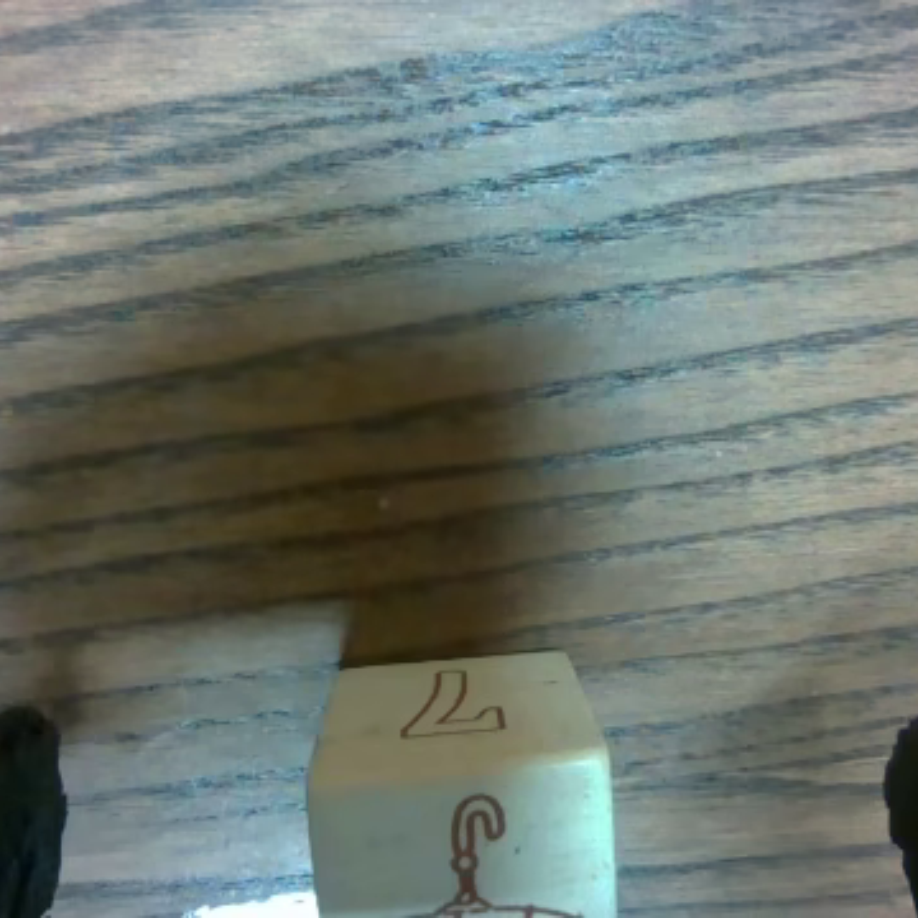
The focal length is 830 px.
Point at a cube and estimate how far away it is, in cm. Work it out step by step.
Position in the image: (460, 768)
Edge pixels: (309, 785), (610, 785)
Size in the image = 610 - 309 = 301 px
Physical size ≈ 2.9 cm
Distance = focal length × physical size / size in the image = 830 × 2.9 / 301 = 8.0 cm
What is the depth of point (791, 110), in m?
0.104
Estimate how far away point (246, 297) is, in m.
0.102
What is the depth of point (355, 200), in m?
0.101
